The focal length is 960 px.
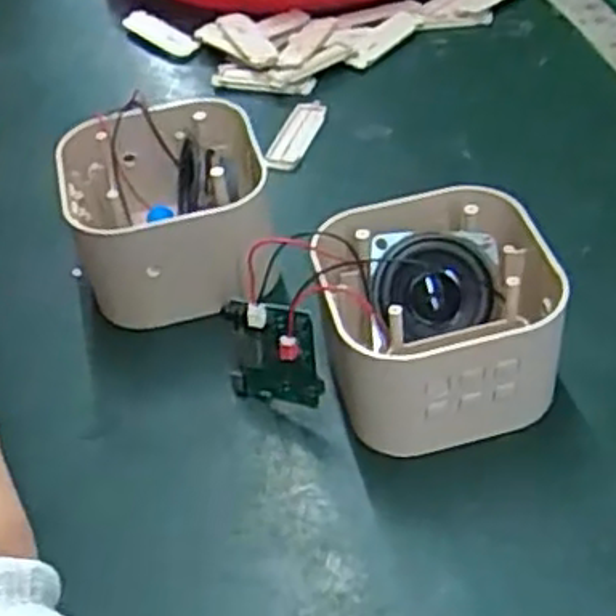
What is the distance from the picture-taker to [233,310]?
15.35 inches

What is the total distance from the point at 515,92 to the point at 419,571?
1.015 ft

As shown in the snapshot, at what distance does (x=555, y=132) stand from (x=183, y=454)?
0.896 ft

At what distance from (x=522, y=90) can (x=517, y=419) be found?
0.798 ft

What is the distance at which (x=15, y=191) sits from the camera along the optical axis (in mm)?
597

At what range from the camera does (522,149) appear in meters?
0.51

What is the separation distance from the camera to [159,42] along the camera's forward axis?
2.054ft

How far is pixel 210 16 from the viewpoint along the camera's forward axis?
0.62m

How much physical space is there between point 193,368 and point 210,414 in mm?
31

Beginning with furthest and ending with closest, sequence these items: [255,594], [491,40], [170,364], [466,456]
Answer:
[491,40] > [170,364] > [466,456] > [255,594]

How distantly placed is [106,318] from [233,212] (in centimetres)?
8.4

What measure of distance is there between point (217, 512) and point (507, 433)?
118 millimetres

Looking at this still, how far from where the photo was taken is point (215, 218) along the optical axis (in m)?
0.40

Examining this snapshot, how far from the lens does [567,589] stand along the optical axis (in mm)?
321

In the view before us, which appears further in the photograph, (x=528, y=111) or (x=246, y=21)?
(x=246, y=21)

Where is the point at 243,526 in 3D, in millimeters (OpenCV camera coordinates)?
(-24, 82, 357)

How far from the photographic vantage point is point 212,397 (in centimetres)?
40.6

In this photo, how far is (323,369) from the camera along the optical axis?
375mm

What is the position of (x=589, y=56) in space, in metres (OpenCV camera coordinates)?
(0.165, -0.146, 0.559)

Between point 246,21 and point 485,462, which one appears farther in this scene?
point 246,21

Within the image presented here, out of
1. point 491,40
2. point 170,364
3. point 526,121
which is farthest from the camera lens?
point 491,40

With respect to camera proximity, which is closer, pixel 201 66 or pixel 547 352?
pixel 547 352

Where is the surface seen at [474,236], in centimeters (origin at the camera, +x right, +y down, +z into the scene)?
(6.7, -2.8, 38.2)
